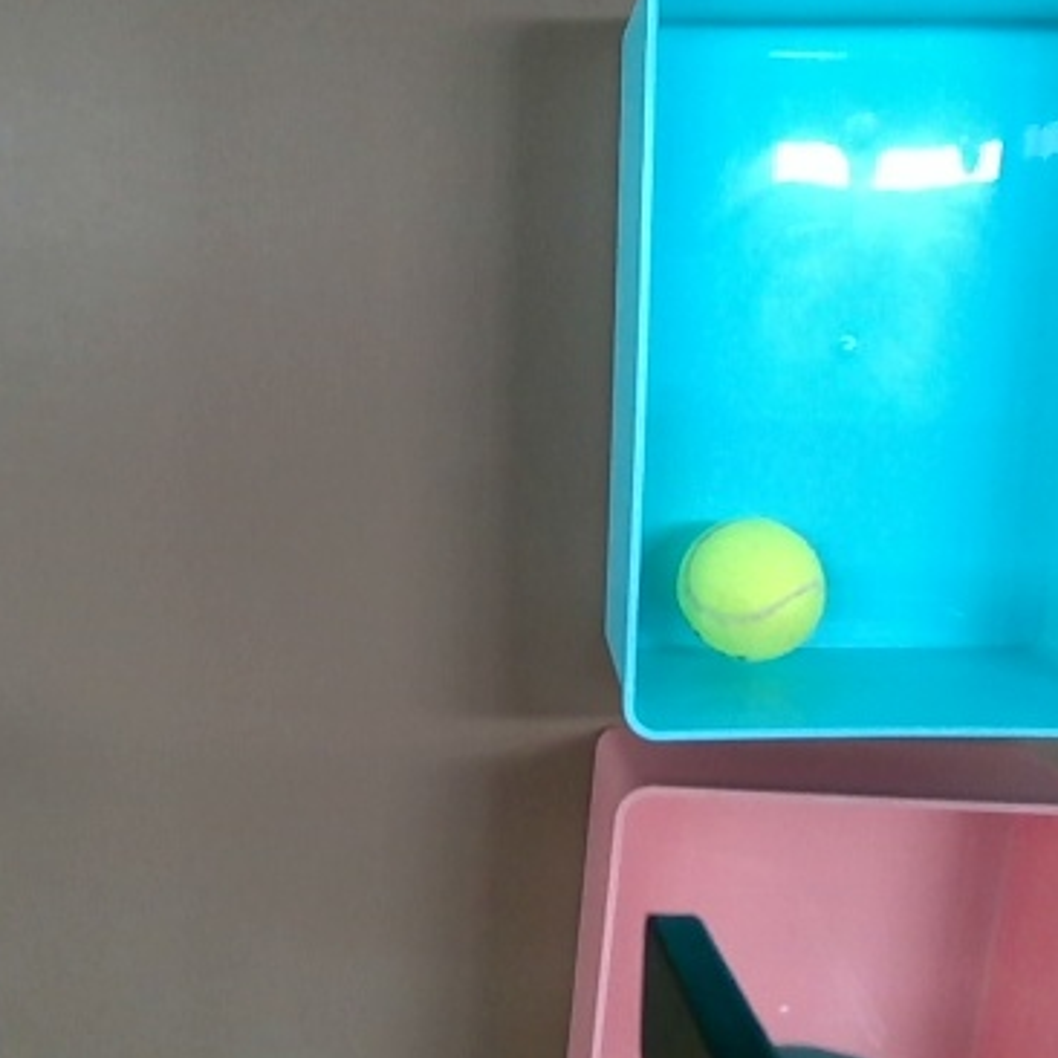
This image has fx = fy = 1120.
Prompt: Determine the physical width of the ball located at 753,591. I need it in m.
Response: Probably around 0.06 meters.

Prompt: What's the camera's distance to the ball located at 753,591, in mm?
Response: 481 millimeters or so.

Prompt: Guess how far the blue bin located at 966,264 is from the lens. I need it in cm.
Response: Looks like 53 centimeters.

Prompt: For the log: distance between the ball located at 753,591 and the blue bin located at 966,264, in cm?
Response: It's about 20 centimeters.

